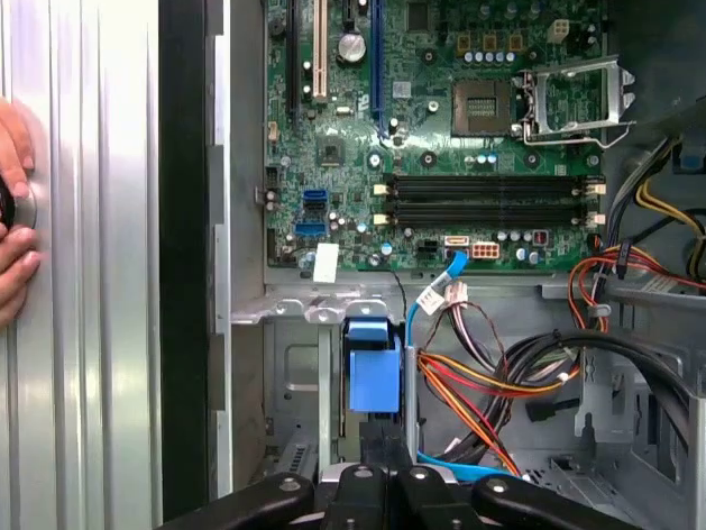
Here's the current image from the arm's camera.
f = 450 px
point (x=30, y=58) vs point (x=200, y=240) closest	Point (x=200, y=240).
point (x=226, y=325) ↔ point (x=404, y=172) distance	19.4 centimetres.
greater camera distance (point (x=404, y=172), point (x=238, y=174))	Point (x=404, y=172).
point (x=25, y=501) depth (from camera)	35.9 centimetres.
